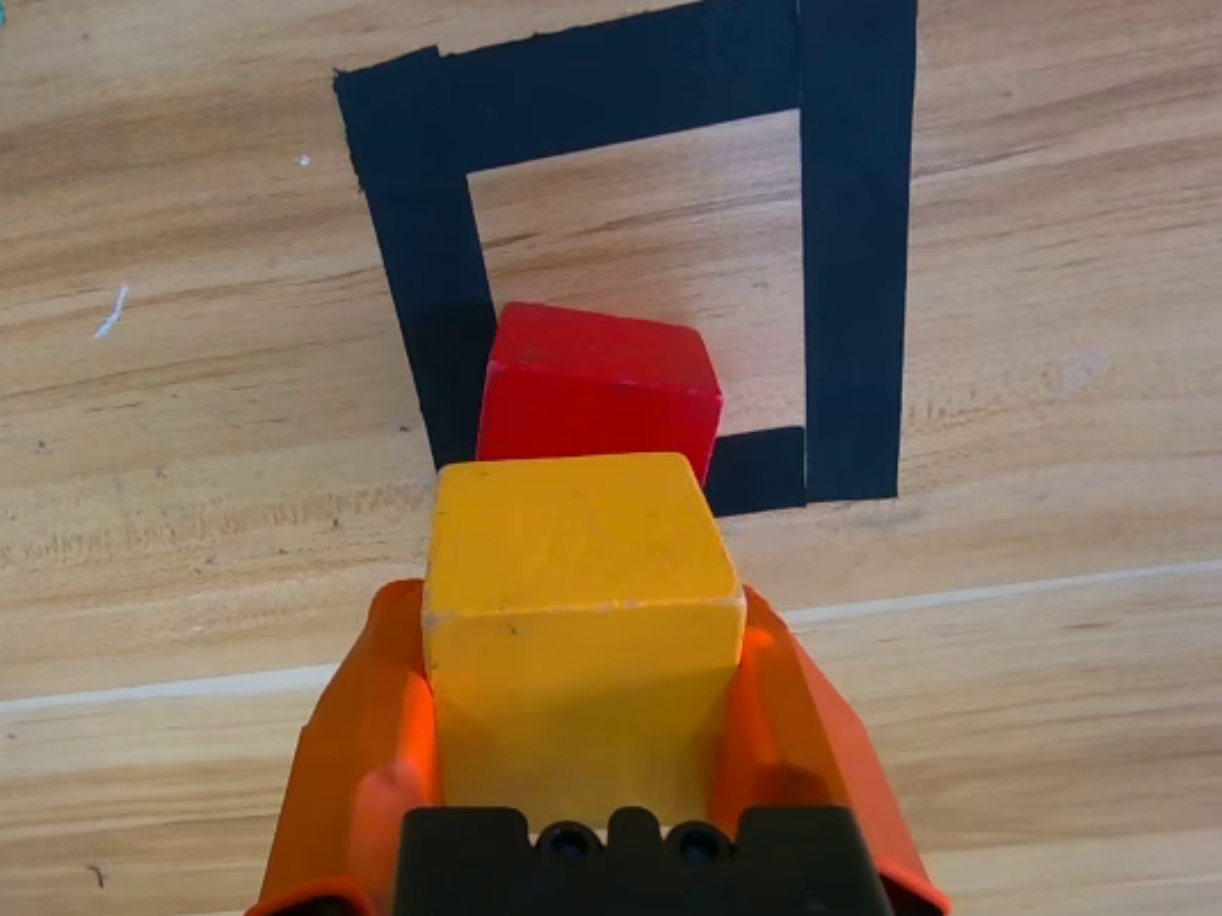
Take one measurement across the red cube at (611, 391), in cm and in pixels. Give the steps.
Physical size ~ 3.9 cm
Opposite edges: (488, 380), (720, 402)
Apparent size = sqrt((720 - 488)**2 + (402 - 380)**2) = 233 px
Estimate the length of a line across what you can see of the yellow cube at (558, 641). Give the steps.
Physical size ~ 4.1 cm
Opposite edges: (426, 646), (741, 635)
Apparent size = sqrt((741 - 426)**2 + (646 - 635)**2) = 315 px
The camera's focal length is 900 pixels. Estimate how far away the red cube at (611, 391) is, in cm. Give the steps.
Distance = focal length * physical size / apparent size = 900 * 3.9 / 233 = 15.1 cm
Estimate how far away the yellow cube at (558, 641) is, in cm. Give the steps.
Distance = focal length * physical size / apparent size = 900 * 4.1 / 315 = 11.7 cm
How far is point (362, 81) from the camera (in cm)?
16.2
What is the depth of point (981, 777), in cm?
24.3
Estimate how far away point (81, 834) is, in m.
0.270
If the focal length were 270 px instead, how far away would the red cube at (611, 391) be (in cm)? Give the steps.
Distance = focal length * physical size / apparent size = 270 * 3.9 / 233 = 4.5 cm
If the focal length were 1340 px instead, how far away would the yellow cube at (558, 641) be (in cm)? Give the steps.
Distance = focal length * physical size / apparent size = 1340 * 4.1 / 315 = 17.4 cm
